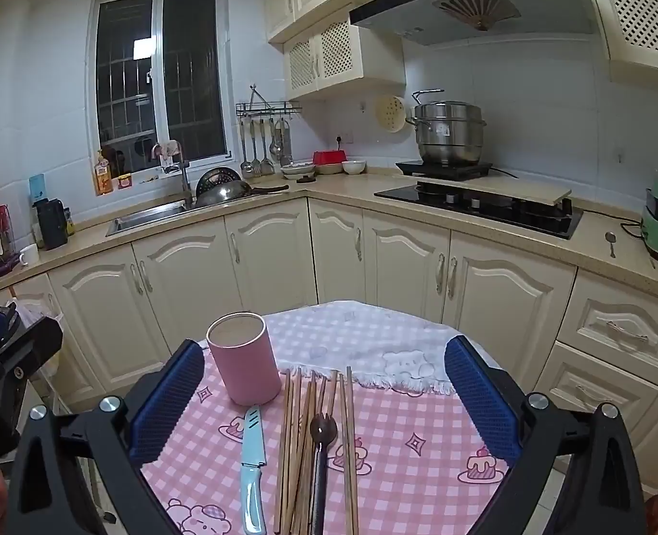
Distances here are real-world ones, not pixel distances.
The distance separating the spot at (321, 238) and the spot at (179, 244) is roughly 676 mm.
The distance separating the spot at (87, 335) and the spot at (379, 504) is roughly 1352 mm.
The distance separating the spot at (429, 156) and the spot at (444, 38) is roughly 671 mm.
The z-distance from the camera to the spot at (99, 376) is 1052 mm.
